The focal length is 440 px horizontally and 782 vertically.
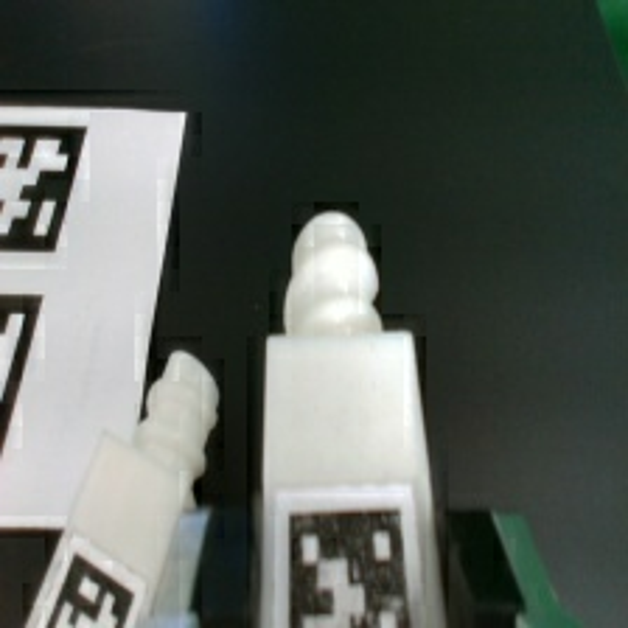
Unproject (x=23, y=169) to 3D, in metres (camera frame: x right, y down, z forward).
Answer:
(-0.144, -0.038, 0.217)

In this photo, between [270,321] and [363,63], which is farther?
[363,63]

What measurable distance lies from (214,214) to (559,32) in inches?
8.61

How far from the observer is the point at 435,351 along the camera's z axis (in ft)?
0.619

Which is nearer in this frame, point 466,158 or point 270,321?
point 270,321

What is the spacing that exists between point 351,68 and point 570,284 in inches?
5.13

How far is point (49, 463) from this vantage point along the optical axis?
0.542ft

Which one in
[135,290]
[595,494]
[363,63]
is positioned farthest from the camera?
[363,63]

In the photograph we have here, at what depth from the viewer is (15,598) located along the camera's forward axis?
148 mm

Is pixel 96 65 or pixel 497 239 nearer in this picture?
pixel 497 239

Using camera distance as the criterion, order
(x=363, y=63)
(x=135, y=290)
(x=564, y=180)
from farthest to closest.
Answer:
(x=363, y=63), (x=564, y=180), (x=135, y=290)

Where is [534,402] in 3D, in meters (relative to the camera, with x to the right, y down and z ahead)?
(0.088, 0.021, 0.182)

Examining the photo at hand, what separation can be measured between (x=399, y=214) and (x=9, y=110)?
8.03 inches

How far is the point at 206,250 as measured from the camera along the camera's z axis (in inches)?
8.02

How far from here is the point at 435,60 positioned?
0.260m

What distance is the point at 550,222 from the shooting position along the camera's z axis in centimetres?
21.7

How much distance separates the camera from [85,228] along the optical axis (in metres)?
0.205

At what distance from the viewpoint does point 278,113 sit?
239 mm

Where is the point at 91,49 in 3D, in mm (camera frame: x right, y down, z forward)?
(-129, -83, 252)

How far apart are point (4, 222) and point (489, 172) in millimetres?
234

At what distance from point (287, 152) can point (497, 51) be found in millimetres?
134

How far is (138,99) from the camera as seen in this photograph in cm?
23.9

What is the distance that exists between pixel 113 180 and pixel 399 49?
163mm
